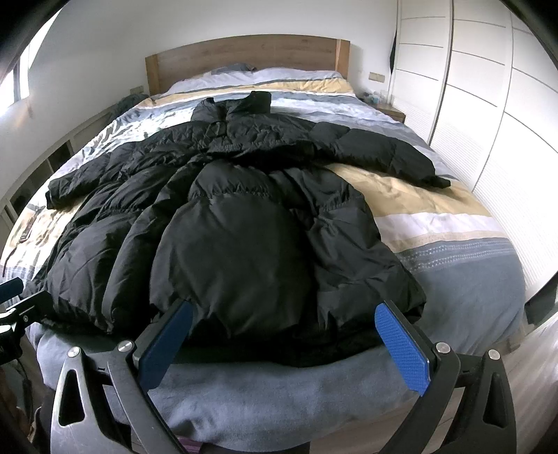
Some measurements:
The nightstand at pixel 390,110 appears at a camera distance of 149.4cm.
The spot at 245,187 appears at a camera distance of 27.9cm.
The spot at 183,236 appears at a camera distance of 20.4cm.
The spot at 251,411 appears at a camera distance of 14.2cm.
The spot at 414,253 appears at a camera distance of 28.9cm.
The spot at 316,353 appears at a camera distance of 17.7cm.
